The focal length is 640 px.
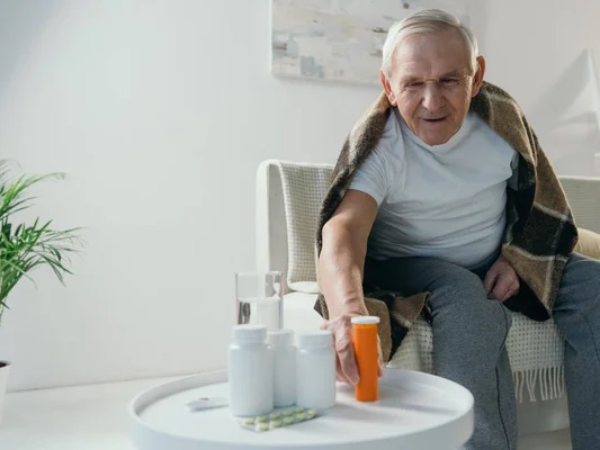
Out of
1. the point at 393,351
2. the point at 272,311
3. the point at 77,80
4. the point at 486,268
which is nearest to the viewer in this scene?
the point at 272,311

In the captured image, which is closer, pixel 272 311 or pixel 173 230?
pixel 272 311

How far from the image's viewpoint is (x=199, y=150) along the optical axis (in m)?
2.42

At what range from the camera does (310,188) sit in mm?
1618

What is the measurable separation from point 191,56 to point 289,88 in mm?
408

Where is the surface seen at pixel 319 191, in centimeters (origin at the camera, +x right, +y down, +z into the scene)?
(5, -8, 163)

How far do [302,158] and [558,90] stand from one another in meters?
1.44

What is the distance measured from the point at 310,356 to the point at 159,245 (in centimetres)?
170

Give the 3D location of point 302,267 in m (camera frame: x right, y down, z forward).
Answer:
(0.01, 0.10, 1.54)

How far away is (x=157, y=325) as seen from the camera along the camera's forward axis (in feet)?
7.69

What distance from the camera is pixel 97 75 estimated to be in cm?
228

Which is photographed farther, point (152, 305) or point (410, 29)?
point (152, 305)

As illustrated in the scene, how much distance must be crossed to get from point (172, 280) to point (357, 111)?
105cm

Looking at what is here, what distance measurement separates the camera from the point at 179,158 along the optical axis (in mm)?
2388

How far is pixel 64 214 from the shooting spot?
2.24 meters

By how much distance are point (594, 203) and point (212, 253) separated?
136 cm

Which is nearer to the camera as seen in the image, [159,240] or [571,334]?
[571,334]

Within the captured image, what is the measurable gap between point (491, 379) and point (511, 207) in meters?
0.45

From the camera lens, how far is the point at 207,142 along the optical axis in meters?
2.43

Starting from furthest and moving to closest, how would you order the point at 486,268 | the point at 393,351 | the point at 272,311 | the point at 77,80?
1. the point at 77,80
2. the point at 486,268
3. the point at 393,351
4. the point at 272,311

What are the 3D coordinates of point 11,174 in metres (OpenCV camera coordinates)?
(-0.97, -0.17, 2.17)

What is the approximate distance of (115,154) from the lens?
2.30m

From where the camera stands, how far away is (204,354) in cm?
242
